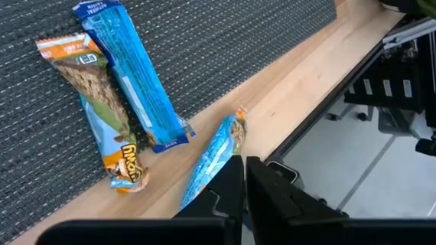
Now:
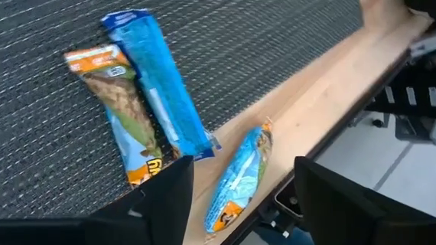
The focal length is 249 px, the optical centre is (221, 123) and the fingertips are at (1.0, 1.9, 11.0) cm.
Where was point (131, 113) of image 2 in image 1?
[104, 100]
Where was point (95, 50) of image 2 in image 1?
[67, 38]
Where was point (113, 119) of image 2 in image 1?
[86, 105]
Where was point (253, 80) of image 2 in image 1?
[227, 70]
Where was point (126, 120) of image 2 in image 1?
[99, 107]
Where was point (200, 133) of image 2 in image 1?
[174, 120]
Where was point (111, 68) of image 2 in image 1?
[82, 56]
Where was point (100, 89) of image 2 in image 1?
[72, 76]
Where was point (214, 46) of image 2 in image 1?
[187, 36]
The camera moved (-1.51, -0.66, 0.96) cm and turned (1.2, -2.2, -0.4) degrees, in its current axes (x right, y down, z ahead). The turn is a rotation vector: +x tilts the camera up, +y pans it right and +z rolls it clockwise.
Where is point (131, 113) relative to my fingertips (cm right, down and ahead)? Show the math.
In image 1: (104, 100)
Lens distortion: small, but there's too little parallax to triangulate reliably
Depth ≈ 16.9 cm
Right of the camera = (x - centre x) × depth / focal length = (131 - 221) × 16.9 / 249 = -6.1 cm
Down from the camera = (y - centre y) × depth / focal length = (113 - 123) × 16.9 / 249 = -0.7 cm
Offset = (right, down, depth) - fingertips = (-6.1, -0.7, 16.9) - (1.0, 1.9, 11.0) = (-7.1, -2.6, 5.9) cm
Would closing now pinch that exact spot? no
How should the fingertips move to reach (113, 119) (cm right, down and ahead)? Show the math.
In image 1: (86, 105)
Lens distortion: small
Corrected for the turn = (86, 105) rotated by (-1.2, 2.2, 0.4) degrees = (98, 110)
Parallax in x = 98 - 113 = -15 px
Pixels from centre = 98 - 221 = -123 px
Depth = (focal length × move right - pixels from centre × move ahead) / parallax = (249 × (-1.51) - (-123) × 0.96) / (-15) = (-375.99 - (-118.08)) / (-15) = -257.91 / (-15) = 17.2 cm
Right of the camera = (x - centre x) × depth / focal length = (113 - 221) × 17.2 / 249 = -7.5 cm
Down from the camera = (y - centre y) × depth / focal length = (119 - 123) × 17.2 / 249 = -0.3 cm
Offset = (right, down, depth) - fingertips = (-7.5, -0.3, 17.2) - (1.0, 1.9, 11.0) = (-8.5, -2.2, 6.2) cm
Would closing now pinch that exact spot? no
